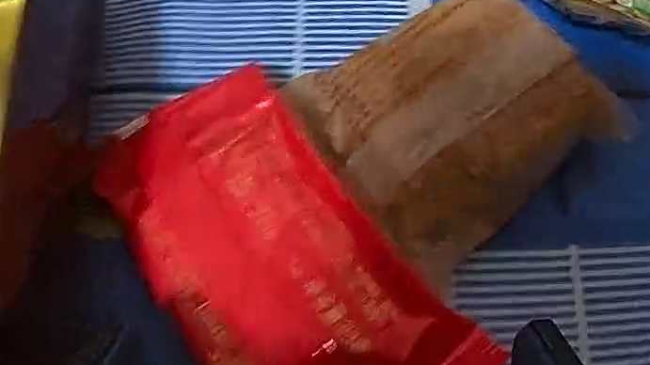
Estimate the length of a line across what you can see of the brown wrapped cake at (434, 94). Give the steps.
Real span: about 5.9 cm
Opposite edges: (382, 37), (528, 197)
Span in pixels = sqrt((528 - 382)^2 + (197 - 37)^2) = 217 px
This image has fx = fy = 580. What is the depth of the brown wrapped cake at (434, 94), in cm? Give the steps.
Depth = focal length * real span / span in pixels = 580 * 5.9 / 217 = 15.8 cm
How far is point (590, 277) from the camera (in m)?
0.145
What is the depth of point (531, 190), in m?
0.151
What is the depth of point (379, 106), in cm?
15.1
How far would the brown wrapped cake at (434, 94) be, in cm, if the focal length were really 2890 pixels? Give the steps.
Depth = focal length * real span / span in pixels = 2890 * 5.9 / 217 = 78.6 cm
